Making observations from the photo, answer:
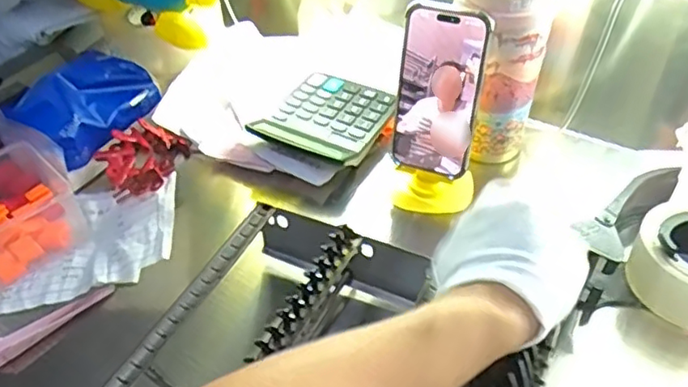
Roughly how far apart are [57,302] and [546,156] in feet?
1.61

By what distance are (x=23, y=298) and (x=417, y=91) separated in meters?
0.38

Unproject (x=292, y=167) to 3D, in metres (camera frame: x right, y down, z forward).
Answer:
(-0.052, -0.027, 0.624)

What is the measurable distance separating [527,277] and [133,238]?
347mm

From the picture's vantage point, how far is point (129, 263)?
1.677ft

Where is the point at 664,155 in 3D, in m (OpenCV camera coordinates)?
(0.292, -0.034, 0.563)

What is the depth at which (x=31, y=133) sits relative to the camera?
0.59m

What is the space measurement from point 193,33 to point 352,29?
0.668 ft

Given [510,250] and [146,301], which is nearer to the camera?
[510,250]

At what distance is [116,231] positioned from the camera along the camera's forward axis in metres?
0.55

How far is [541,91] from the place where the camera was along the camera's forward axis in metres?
0.70

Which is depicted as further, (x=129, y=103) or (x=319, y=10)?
(x=319, y=10)

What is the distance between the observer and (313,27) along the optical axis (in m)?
0.75

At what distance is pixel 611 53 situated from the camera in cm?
67.9

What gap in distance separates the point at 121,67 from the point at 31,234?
0.650 ft

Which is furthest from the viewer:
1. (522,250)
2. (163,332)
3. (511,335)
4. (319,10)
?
(319,10)

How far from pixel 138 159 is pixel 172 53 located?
148 millimetres

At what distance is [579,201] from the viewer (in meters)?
0.51

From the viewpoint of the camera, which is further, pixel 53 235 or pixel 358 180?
pixel 358 180

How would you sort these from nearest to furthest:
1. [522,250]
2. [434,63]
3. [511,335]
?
[511,335] → [522,250] → [434,63]

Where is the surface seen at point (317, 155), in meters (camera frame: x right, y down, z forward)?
(-0.027, -0.038, 0.631)

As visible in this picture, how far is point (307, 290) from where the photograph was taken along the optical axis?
1.375 feet

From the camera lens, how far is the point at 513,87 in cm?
56.7
